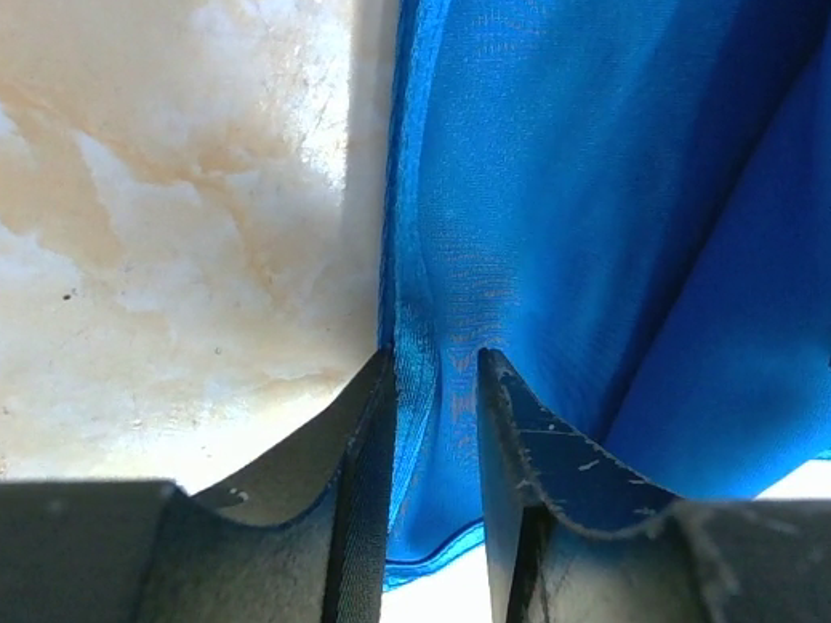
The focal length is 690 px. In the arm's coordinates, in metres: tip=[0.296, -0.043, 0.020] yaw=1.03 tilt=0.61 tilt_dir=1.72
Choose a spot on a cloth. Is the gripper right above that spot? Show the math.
Cloth: at (746, 120)
Going straight down, the gripper lands at: (425, 354)
Gap right in the picture: about 0.069 m
Gap up in the picture: about 0.048 m
Picture right, in the arm's axes = (cos(yaw), sin(yaw)) = (cos(1.03), sin(1.03)) = (0.515, 0.857)
Picture up, in the arm's axes = (-sin(yaw), cos(yaw)) = (-0.857, 0.515)
Move = gap right * picture right + gap up * picture up = 0.069 * (0.515, 0.857) + 0.048 * (-0.857, 0.515) = (-0.006, 0.084) m
Target = tip + move = (0.296, -0.043) + (-0.006, 0.084) = (0.290, 0.041) m
Distance to move = sqrt((-0.006)^2 + 0.084^2) = 0.084 m
Lined up (within 0.02 m)? 0.084 >= 0.02, so no
